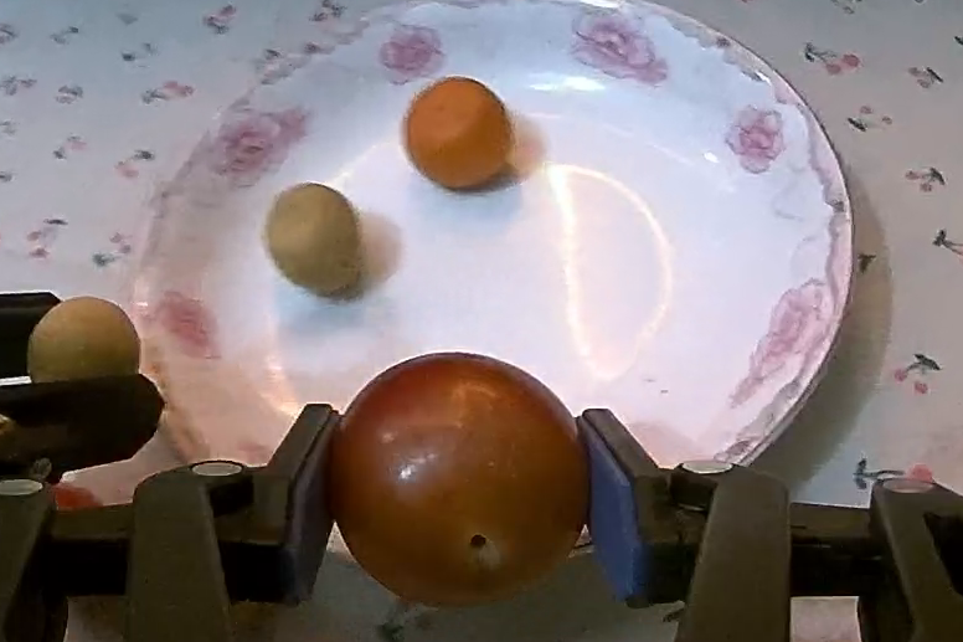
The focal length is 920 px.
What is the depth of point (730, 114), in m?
0.247
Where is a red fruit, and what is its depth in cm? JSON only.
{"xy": [457, 481], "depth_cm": 11.8}
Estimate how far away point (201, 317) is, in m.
0.232
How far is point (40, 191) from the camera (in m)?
0.302
